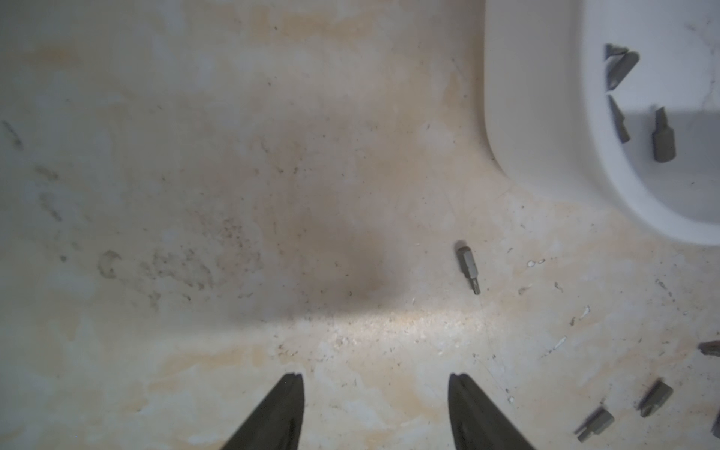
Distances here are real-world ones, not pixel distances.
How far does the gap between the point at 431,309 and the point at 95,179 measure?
16.2 centimetres

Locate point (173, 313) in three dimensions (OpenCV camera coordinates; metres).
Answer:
(-0.091, 0.035, 0.119)

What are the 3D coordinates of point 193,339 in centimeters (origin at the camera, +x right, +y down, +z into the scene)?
(-8.4, 4.8, 12.2)

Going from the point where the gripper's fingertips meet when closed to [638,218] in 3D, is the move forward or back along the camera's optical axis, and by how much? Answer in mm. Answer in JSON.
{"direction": "back", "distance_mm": 32}

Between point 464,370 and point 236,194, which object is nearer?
point 236,194

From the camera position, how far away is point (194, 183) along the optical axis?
11.0 centimetres

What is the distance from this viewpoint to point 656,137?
0.124m

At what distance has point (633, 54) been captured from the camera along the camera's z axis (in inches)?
4.51

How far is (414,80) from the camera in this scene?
0.112 m

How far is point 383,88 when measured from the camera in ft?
0.365

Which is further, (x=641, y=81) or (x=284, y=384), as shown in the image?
(x=641, y=81)

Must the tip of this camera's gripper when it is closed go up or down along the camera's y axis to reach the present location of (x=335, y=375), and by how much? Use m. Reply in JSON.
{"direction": "down", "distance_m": 0.020}

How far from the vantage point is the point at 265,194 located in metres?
0.114

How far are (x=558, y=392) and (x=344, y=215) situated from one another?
16.3cm

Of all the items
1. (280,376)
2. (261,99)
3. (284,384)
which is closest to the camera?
(284,384)

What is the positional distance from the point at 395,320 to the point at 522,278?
0.071 m

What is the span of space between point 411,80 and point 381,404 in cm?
15.5

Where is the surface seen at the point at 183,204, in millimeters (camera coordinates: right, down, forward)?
(-81, -12, 111)

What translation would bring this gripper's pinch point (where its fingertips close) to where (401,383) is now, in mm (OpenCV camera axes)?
(19, 26, 44)

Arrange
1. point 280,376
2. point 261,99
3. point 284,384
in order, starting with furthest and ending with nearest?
point 280,376 → point 261,99 → point 284,384

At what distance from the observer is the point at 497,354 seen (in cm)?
14.3

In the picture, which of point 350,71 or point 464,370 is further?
point 464,370

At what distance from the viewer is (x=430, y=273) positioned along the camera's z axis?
0.130 metres

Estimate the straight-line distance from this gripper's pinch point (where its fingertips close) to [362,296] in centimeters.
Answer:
3.8

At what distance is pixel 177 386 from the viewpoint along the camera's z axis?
12.5 centimetres

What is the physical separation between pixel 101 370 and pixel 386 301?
0.140 m

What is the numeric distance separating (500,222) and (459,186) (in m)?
0.028
